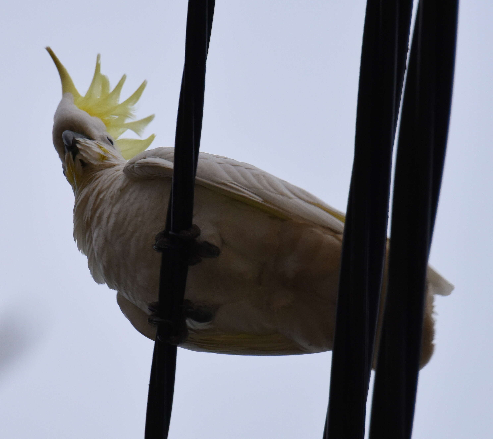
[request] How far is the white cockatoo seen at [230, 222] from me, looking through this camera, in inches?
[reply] 28.0
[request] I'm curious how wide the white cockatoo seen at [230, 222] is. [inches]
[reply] 7.1
